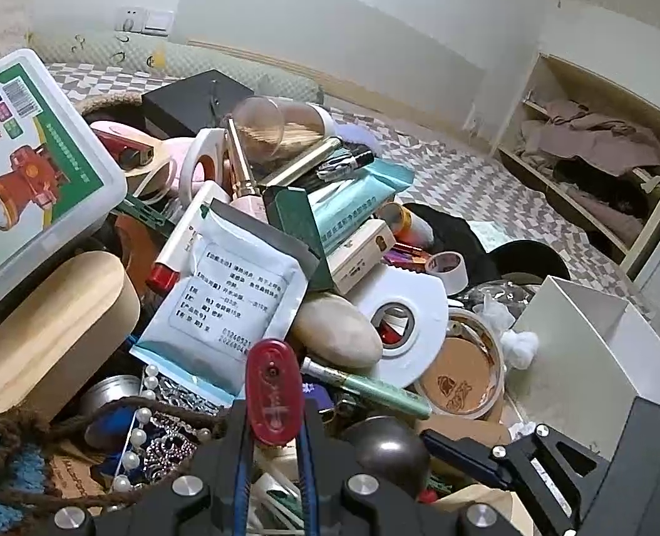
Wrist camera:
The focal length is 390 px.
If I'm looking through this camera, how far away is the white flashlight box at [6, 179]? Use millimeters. 110 mm
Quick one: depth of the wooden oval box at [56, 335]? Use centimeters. 12.1 cm
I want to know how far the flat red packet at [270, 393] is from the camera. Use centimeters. 9.2 cm
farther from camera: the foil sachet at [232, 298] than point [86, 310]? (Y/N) Y
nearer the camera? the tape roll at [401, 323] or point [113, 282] Point [113, 282]
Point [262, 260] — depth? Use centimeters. 20.1 cm
